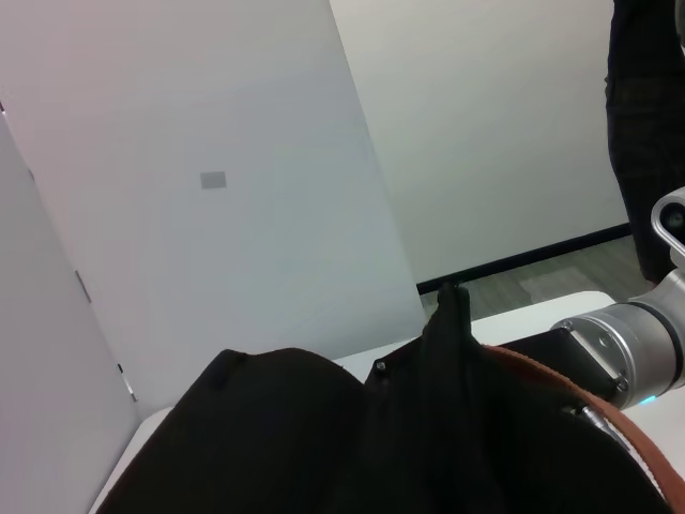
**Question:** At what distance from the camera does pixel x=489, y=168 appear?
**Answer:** About 262.6 centimeters from the camera.

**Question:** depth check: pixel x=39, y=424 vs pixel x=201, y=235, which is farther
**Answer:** Pixel x=201, y=235 is more distant.

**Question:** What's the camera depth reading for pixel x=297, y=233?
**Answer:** It's about 82.4 centimeters away.

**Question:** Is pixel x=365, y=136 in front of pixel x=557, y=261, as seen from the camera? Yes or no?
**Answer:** Yes

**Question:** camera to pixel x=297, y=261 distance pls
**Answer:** Somewhere near 83.4 centimeters.

